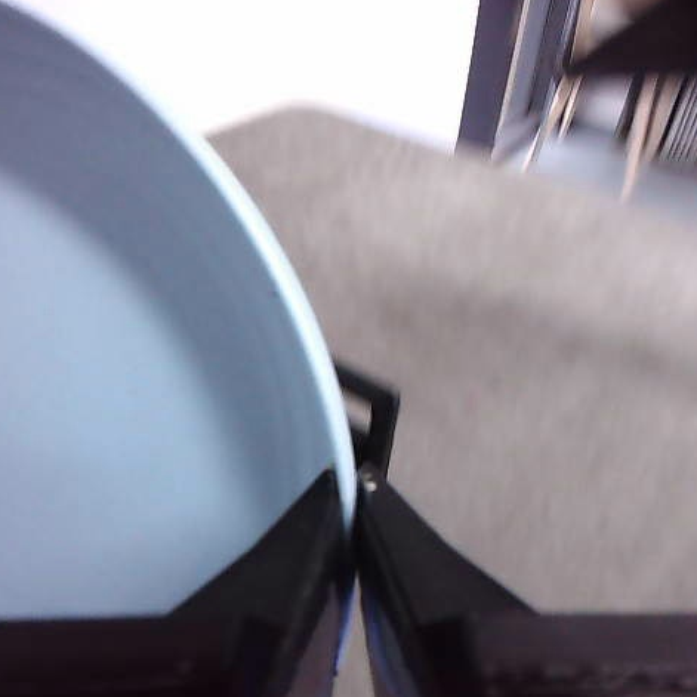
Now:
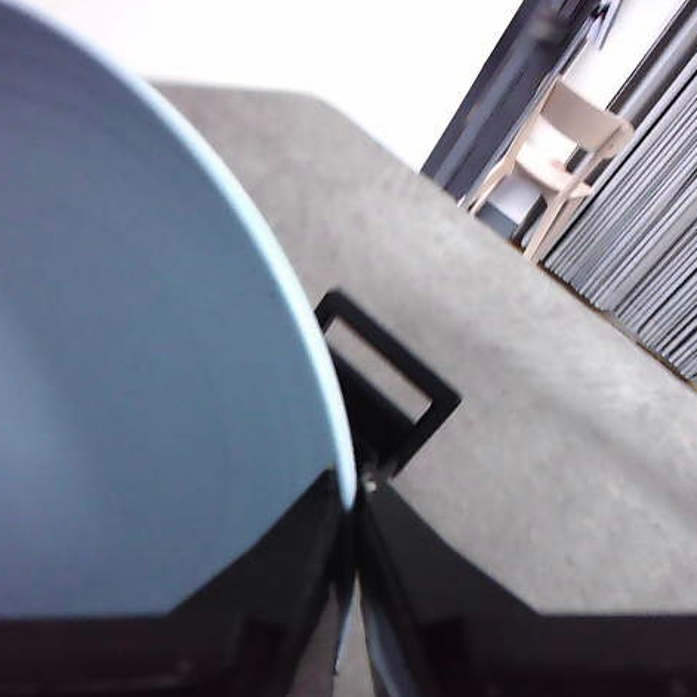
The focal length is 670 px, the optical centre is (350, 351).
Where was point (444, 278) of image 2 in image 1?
[445, 245]
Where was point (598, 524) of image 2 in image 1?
[643, 469]
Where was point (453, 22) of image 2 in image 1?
out of view
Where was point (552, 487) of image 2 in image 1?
[581, 442]
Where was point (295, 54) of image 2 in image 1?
[257, 71]
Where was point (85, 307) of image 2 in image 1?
out of view
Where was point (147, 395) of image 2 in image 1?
out of view
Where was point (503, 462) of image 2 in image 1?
[516, 431]
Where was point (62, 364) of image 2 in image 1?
out of view
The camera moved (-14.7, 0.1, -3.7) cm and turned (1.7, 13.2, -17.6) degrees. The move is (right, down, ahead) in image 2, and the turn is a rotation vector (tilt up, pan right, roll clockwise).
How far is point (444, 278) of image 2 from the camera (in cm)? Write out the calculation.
In image 1: (445, 245)
Lens distortion: small
With the camera's turn undone = (445, 245) rotated by (-1.7, -13.2, 17.6) degrees = (316, 276)
Disparity in x = 316 - 444 = -128 px
Pixels from centre = 316 - 350 = -34 px
Depth = (focal length * move right - pixels from centre * move ahead) / disparity = (670 * (-14.7) - (-34) * (-3.7)) / (-128) = (-9849 - 125.8) / (-128) = -9974.8 / (-128) = 77.9 cm
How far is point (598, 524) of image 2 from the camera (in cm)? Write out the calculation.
In image 1: (643, 469)
Lens distortion: small
With the camera's turn undone = (643, 469) rotated by (-1.7, -13.2, 17.6) degrees = (429, 537)
Disparity in x = 429 - 598 = -169 px
Pixels from centre = 429 - 350 = 79 px
Depth = (focal length * move right - pixels from centre * move ahead) / disparity = (670 * (-14.7) - 79 * (-3.7)) / (-169) = (-9849 - (-292.3)) / (-169) = -9556.7 / (-169) = 56.5 cm
